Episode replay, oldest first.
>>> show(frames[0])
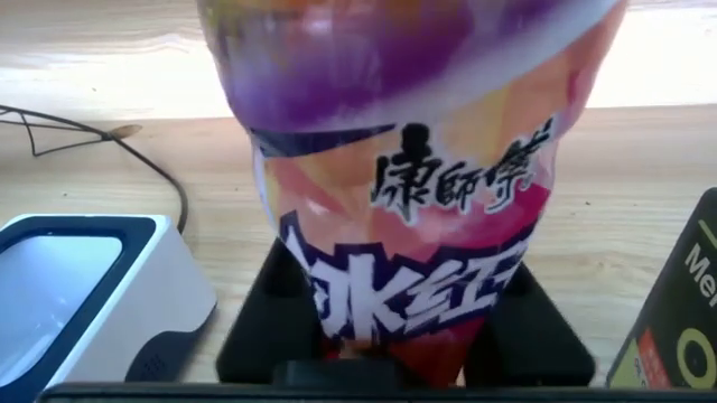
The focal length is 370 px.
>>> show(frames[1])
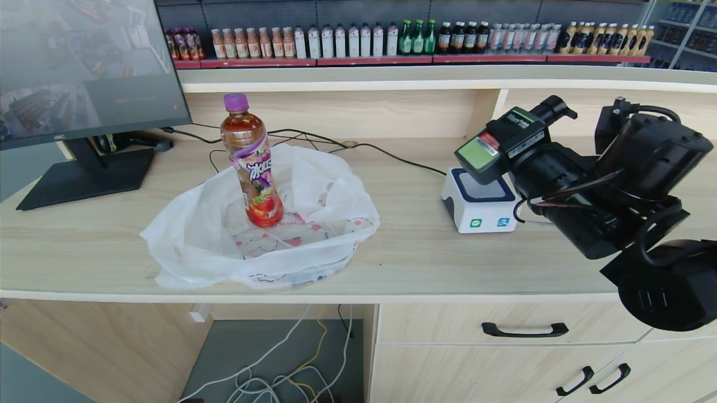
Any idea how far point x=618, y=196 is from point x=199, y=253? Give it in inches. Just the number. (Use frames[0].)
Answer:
12.0
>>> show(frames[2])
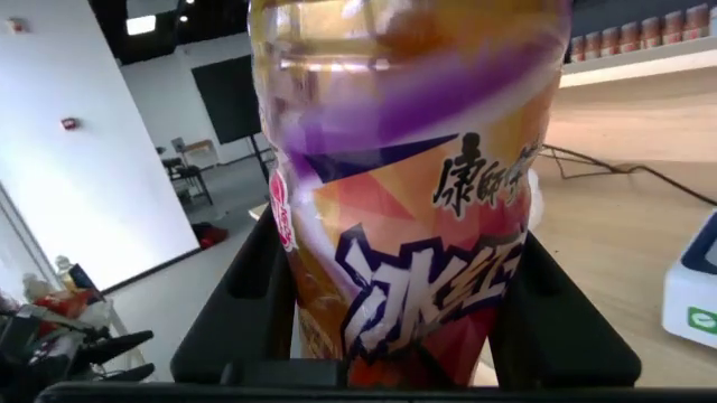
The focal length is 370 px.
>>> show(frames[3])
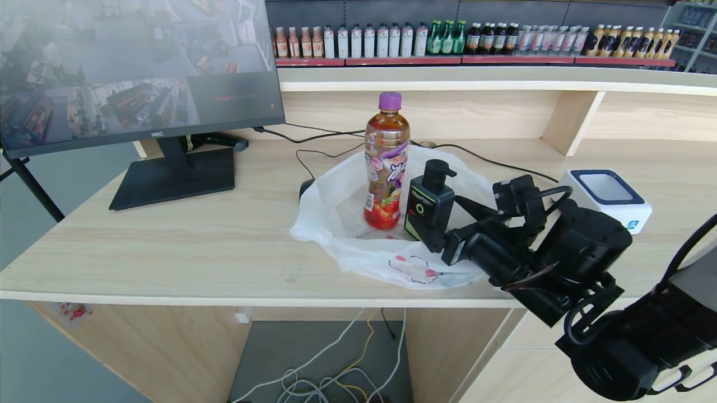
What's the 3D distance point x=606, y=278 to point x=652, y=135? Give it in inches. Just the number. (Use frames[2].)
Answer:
13.7
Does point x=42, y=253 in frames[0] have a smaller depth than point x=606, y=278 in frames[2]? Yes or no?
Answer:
yes
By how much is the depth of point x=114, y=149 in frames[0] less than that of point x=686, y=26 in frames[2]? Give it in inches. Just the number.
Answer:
5.4
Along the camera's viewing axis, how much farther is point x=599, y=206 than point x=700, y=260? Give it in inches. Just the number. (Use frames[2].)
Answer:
8.8
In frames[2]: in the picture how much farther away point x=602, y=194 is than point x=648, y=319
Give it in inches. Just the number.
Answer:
8.6
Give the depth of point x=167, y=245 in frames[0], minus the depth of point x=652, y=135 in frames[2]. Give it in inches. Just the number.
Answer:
-15.3
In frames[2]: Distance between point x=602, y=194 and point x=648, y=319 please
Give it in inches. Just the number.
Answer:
10.6
